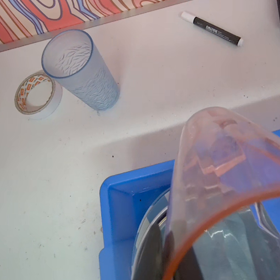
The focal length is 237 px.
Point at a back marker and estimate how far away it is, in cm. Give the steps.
Position in the image: (211, 29)
Edges: (180, 14), (241, 43)
Size in the image = √((241 − 180)² + (43 − 14)²) = 68 px
Real size ≈ 14.4 cm
Distance from the camera = focal length × real size ÷ size in the image = 237 × 14.4 ÷ 68 = 50.2 cm
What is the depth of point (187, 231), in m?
0.078
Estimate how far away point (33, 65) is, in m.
0.545
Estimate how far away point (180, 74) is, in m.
0.472
